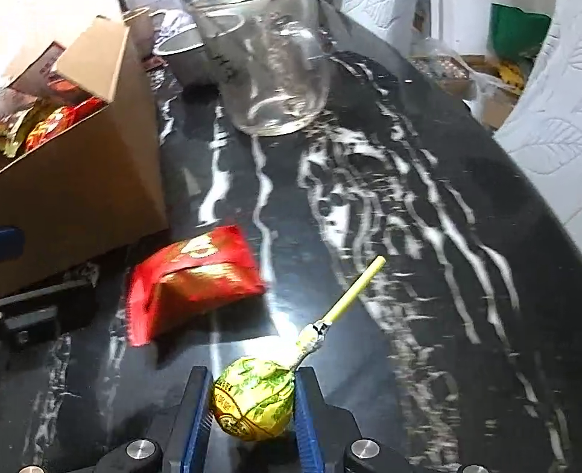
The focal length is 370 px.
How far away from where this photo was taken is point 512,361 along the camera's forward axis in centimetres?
13.9

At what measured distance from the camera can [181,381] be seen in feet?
0.501

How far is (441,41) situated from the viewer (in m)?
1.707

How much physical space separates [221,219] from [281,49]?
0.116 m

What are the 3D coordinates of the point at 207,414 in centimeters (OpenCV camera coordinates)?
(-2.3, 5.0, 9.4)

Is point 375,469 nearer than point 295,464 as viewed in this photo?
Yes

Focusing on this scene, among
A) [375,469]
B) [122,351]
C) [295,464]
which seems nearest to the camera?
[375,469]

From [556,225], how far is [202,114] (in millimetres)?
295

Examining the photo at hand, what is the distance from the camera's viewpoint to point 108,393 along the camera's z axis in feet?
0.495

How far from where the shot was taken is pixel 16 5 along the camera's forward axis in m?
0.288

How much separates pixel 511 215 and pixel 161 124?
295 millimetres

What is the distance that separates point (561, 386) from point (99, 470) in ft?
0.583

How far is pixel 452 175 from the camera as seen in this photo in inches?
8.83

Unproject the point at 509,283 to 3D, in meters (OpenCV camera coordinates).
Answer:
(0.112, 0.020, 0.166)

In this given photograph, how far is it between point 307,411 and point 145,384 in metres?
0.099

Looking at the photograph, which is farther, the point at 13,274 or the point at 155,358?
the point at 13,274

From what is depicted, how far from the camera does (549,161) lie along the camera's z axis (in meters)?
0.442

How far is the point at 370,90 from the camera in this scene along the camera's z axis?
31.3cm

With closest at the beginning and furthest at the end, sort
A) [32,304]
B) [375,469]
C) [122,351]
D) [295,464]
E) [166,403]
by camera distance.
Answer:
1. [375,469]
2. [32,304]
3. [295,464]
4. [166,403]
5. [122,351]

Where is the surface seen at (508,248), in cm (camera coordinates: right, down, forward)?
(12.0, 0.4, 18.0)

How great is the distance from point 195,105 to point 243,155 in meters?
0.118

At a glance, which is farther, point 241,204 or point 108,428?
point 241,204

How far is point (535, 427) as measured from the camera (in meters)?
0.116
